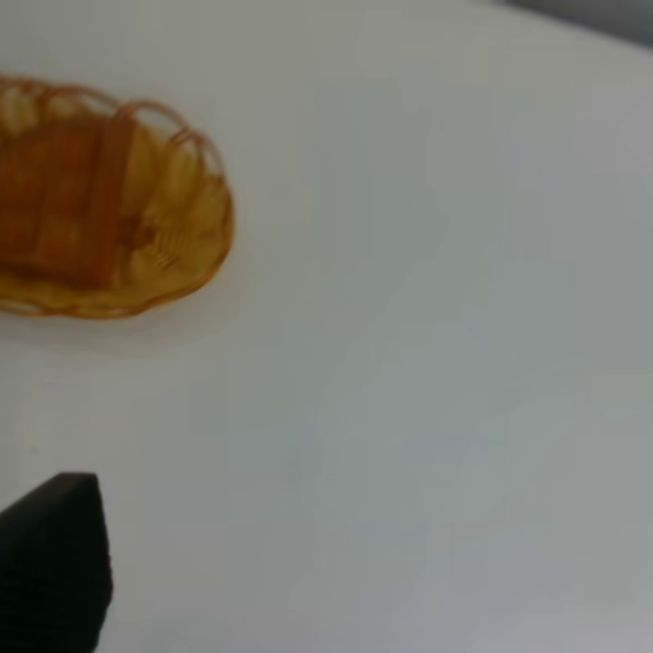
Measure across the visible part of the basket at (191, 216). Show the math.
Actual span: about 11.0 cm
Edges: (99, 93), (99, 317)
Apparent span = 317 - 93 = 224 px
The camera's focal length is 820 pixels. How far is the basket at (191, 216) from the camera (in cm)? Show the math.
Distance from the camera = focal length * actual span / apparent span = 820 * 11.0 / 224 = 40.3 cm
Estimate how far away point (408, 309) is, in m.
0.43
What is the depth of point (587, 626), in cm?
41.5
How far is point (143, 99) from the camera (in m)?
0.43
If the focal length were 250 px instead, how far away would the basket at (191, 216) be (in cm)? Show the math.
Distance from the camera = focal length * actual span / apparent span = 250 * 11.0 / 224 = 12.3 cm
